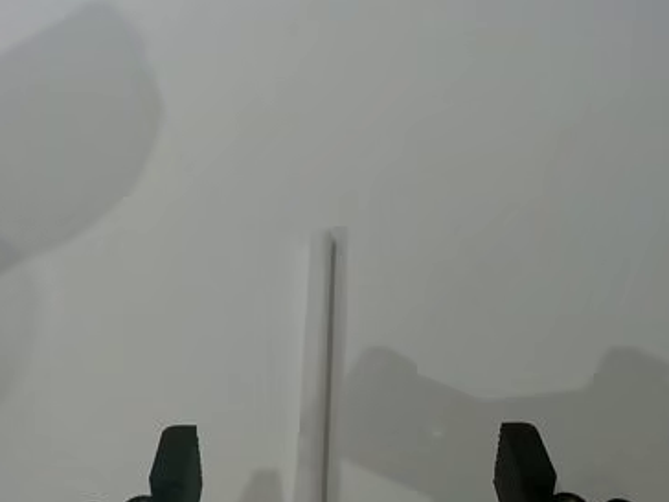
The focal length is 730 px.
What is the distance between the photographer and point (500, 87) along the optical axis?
29.8cm

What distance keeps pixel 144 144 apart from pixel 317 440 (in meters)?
0.14

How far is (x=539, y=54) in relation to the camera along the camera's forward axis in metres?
0.31

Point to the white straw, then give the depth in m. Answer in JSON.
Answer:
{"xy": [322, 398], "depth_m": 0.227}

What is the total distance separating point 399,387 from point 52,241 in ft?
0.45

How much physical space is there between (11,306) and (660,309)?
8.69 inches

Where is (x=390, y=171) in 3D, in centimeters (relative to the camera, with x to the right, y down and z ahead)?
(2.1, -3.0, 27.6)

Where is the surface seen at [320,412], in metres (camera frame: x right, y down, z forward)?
(-0.004, 0.051, 0.224)

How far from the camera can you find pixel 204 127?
0.29 metres

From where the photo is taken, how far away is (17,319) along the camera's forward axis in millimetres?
243

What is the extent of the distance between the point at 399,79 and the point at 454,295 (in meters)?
0.10

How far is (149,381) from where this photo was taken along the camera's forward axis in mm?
230

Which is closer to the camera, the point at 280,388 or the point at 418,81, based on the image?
the point at 280,388

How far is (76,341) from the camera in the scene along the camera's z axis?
23.8 cm

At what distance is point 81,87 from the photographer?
0.990 feet

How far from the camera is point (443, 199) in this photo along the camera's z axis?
0.27m

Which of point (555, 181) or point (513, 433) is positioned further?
point (555, 181)

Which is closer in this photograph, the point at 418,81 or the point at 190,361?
the point at 190,361
